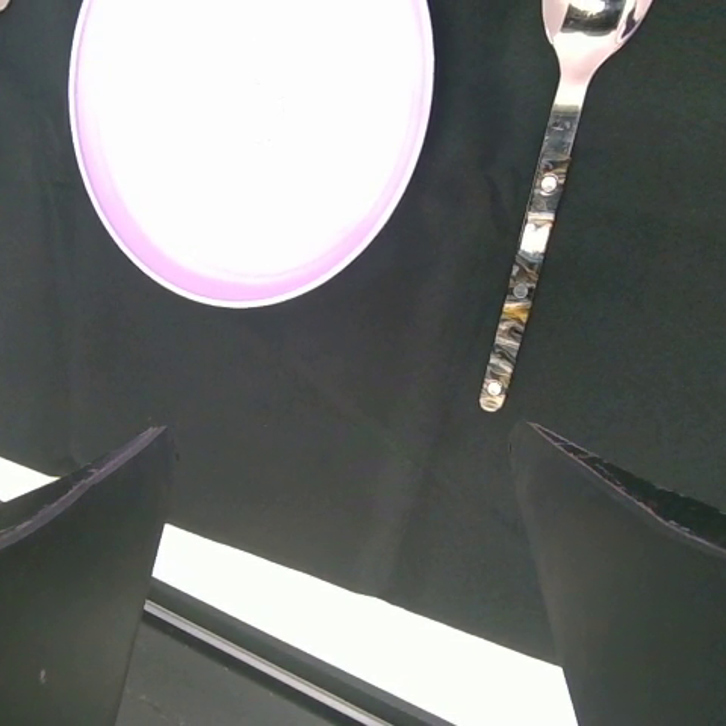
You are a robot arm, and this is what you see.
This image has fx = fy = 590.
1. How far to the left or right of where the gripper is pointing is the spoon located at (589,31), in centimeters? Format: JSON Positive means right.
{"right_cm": 10.3}
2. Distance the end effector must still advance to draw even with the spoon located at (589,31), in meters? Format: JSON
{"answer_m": 0.185}
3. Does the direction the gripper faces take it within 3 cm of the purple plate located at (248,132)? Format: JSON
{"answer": false}
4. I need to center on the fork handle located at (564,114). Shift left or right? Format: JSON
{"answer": "right"}
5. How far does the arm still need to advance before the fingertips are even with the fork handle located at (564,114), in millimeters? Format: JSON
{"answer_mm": 168}
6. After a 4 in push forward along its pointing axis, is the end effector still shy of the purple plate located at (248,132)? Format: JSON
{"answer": true}
